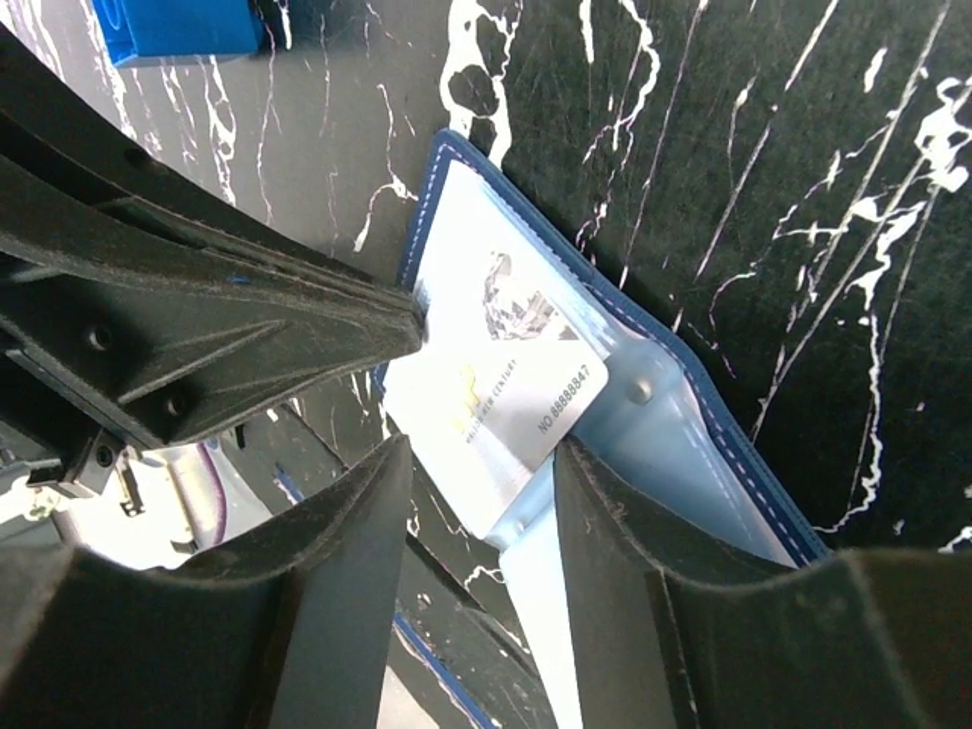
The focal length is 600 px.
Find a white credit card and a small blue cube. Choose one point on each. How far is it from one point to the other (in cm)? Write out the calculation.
White credit card: pixel (501, 378), depth ≈ 15.0 cm
Small blue cube: pixel (143, 31), depth ≈ 17.4 cm
Difference in the image plane ≈ 14.7 cm
Depth difference = 17.4 - 15.0 = 2.4 cm
Distance = √(difference in the image plane² + depth difference²) = √(14.7² + 2.4²) = 14.9 cm
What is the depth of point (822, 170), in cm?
9.3
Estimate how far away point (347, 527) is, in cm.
8.7
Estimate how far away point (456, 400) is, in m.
0.169
